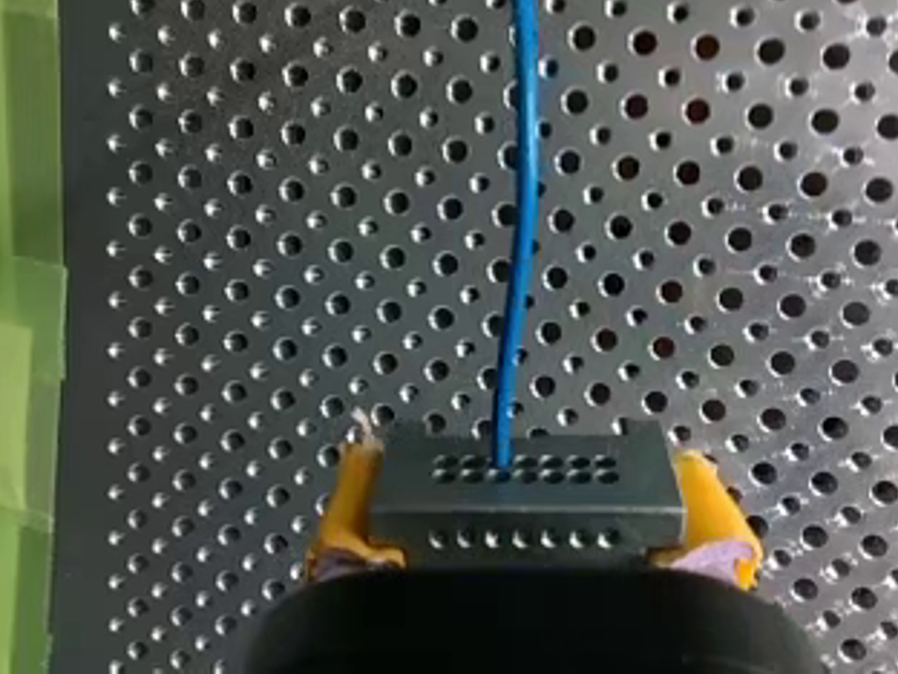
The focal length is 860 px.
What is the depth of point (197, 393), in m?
0.341
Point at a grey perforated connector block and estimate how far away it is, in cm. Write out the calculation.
Pixel: (582, 508)
Opposite edges: (375, 495), (680, 495)
Span in the image = 680 - 375 = 305 px
True span ≈ 3.9 cm
Depth = focal length · true span / span in the image = 860 · 3.9 / 305 = 11.0 cm
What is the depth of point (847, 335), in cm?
29.1
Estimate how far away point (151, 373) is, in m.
0.344
